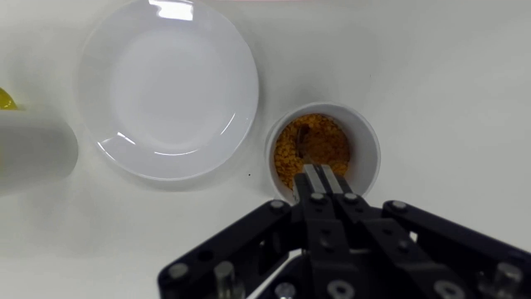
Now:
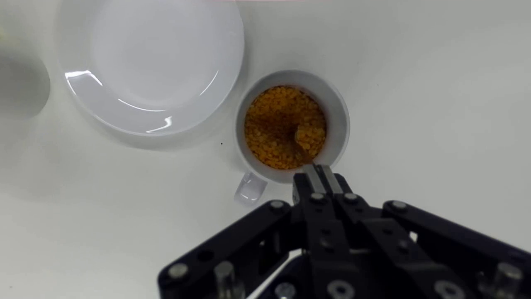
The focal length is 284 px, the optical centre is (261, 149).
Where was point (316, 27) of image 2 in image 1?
[325, 49]
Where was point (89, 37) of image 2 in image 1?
[108, 93]
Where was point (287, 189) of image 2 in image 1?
hidden
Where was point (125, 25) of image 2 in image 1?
[141, 77]
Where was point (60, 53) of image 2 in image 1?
[84, 113]
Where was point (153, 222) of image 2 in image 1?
hidden
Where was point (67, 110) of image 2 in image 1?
[97, 165]
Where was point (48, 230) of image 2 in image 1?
[95, 283]
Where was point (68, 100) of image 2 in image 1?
[96, 156]
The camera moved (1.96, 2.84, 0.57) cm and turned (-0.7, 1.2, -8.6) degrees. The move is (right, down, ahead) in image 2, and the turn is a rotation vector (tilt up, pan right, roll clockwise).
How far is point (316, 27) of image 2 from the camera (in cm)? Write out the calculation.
Match in image 1: (325, 49)
Lens distortion: small
Corrected for the turn = (325, 49) rotated by (0.7, -1.2, 8.6) degrees = (334, 56)
Shift in y = 56 − 27 = 29 px
Pixels from centre = 56 − 149 = -93 px
Depth = (focal length × move down − pixels from centre × move ahead) / shift = (284 × 2.84 − (-93) × 0.57) / 29 = (806.56 − (-53.01)) / 29 = 859.57 / 29 = 29.6 cm
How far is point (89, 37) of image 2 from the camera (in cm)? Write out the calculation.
Match in image 1: (108, 93)
Lens distortion: small
Corrected for the turn = (108, 93) rotated by (0.7, -1.2, 8.6) degrees = (110, 66)
Shift in y = 66 − 37 = 29 px
Pixels from centre = 66 − 149 = -83 px
Depth = (focal length × move down − pixels from centre × move ahead) / shift = (284 × 2.84 − (-83) × 0.57) / 29 = (806.56 − (-47.31)) / 29 = 853.87 / 29 = 29.4 cm
